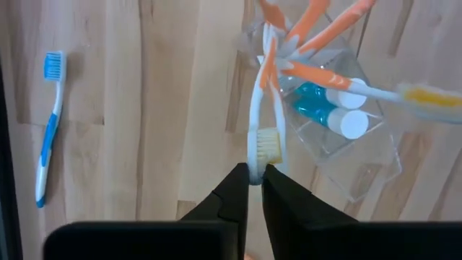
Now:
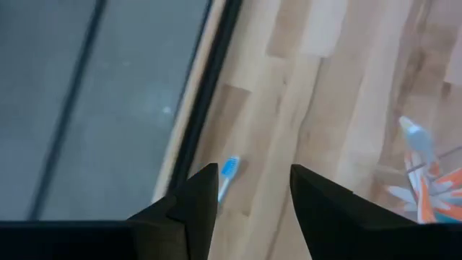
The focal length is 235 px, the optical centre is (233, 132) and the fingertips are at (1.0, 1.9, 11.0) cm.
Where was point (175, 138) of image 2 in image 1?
out of view
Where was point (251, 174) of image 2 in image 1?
[89, 71]
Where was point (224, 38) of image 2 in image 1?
out of view
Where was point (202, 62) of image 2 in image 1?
out of view
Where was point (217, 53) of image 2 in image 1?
out of view
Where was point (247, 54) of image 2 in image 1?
out of view
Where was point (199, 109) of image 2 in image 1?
out of view
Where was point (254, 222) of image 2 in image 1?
[113, 131]
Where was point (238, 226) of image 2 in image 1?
[95, 138]
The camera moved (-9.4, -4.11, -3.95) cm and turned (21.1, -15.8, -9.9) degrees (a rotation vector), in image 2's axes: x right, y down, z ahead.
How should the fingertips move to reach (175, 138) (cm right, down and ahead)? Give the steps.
Match in image 1: out of view, so can't triangulate
Depth by eye ≈ 33.0 cm
Right of the camera = (x - centre x) · depth / focal length = (175 - 233) · 33.0 / 235 = -8.1 cm
Down from the camera = (y - centre y) · depth / focal length = (138 - 132) · 33.0 / 235 = 0.8 cm
Offset = (right, down, depth) - fingertips = (-8.1, 0.8, 33.0) - (1.0, 1.9, 11.0) = (-9.1, -1.1, 22.0) cm
Would closing now pinch that exact spot? no
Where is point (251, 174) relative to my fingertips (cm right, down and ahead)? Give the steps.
Match in image 1: (89, 71)
Lens distortion: small
With the camera's turn undone = (89, 71) rotated by (-21.1, 15.8, 9.9) degrees = (174, 146)
Shift in x = 174 - 251 = -77 px
Pixels from centre = 174 - 233 = -59 px
Depth = (focal length · move right - pixels from centre · move ahead) / shift = (235 · (-9.4) - (-59) · (-3.95)) / (-77) = (-2209 - 233.05) / (-77) = -2442.05 / (-77) = 31.7 cm
Right of the camera = (x - centre x) · depth / focal length = (251 - 233) · 31.7 / 235 = 2.4 cm
Down from the camera = (y - centre y) · depth / focal length = (174 - 132) · 31.7 / 235 = 5.7 cm
Offset = (right, down, depth) - fingertips = (2.4, 5.7, 31.7) - (1.0, 1.9, 11.0) = (1.4, 3.8, 20.7) cm
Would closing now pinch that exact spot? no
